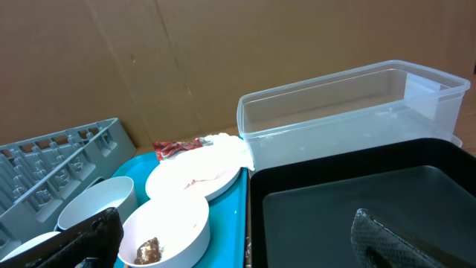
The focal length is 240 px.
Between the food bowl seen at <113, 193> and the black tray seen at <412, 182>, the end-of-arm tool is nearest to the black tray.
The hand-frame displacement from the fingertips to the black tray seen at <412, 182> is 23.4 cm to the right, 12.1 cm down and 19.2 cm forward.
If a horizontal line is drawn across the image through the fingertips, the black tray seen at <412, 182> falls above it.
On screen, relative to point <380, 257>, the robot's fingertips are higher.
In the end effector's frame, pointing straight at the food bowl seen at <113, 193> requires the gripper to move down.
